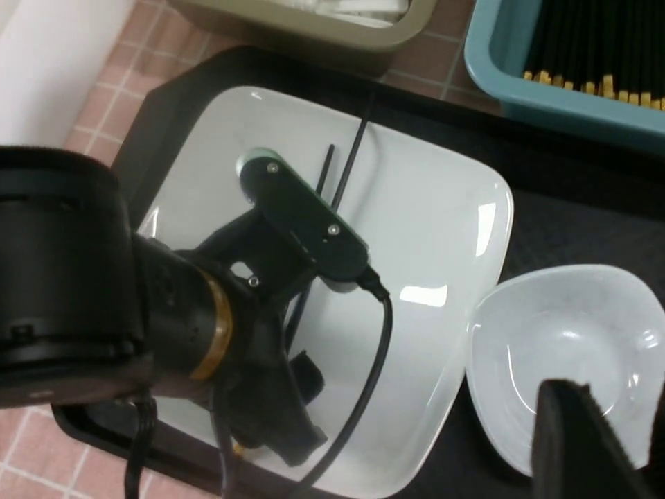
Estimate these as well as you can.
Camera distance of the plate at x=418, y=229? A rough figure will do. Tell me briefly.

I'd say 431 mm.

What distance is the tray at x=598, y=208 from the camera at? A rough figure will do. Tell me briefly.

That's 423 mm.

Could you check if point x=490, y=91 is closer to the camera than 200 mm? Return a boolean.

False

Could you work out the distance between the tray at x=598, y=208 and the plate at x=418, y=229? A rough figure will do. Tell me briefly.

Estimated: 126 mm.

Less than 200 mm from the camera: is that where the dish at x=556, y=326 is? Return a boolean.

False

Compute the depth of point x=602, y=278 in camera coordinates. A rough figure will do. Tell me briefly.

About 375 mm.

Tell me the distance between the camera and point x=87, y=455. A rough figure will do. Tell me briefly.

It's about 435 mm away.

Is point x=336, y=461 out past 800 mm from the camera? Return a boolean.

False

